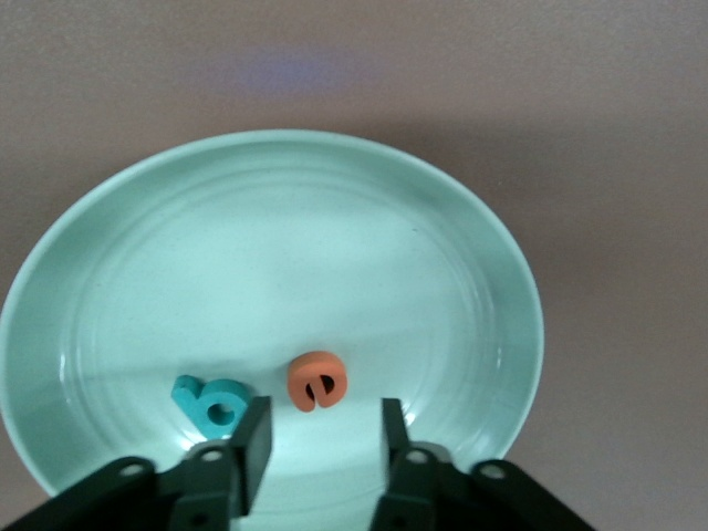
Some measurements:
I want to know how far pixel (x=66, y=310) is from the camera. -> 14.8 cm
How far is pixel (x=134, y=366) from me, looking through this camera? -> 17.0 cm
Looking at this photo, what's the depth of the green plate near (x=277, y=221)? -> 15.7 cm
